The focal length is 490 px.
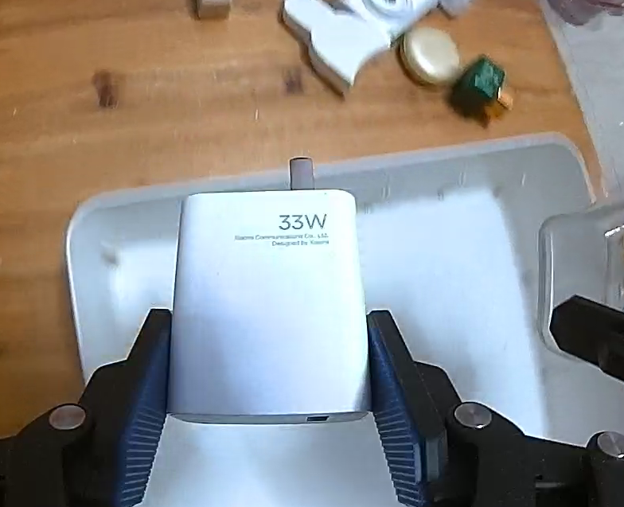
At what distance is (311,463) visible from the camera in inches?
11.43

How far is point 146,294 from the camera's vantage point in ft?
0.926

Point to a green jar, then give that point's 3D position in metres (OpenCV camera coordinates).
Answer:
(478, 84), at (0.125, -0.120, 0.330)

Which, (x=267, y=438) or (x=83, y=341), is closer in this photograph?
(x=83, y=341)

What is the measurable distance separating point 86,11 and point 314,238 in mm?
309

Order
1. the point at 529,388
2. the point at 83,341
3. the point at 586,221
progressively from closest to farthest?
the point at 586,221 < the point at 83,341 < the point at 529,388

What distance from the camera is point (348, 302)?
0.106m

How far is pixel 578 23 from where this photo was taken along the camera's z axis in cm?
130.3

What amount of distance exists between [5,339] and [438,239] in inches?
11.59

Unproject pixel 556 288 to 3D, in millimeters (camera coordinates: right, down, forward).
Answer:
(72, 12, 131)

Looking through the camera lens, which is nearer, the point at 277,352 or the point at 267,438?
the point at 277,352

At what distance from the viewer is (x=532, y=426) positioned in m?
0.331

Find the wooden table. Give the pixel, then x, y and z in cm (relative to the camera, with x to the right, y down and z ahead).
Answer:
(10,48), at (-21.8, -14.5, 28.3)

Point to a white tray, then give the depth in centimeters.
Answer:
(528, 175), 32.1 centimeters

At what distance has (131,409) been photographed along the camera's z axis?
78mm

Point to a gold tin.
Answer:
(430,54)

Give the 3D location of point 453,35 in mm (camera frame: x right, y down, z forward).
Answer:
(125, -182, 376)

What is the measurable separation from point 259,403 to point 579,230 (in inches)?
3.83

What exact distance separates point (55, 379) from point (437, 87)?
1.126 ft

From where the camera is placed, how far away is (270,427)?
288mm

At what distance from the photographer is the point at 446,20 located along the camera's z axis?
0.378 m
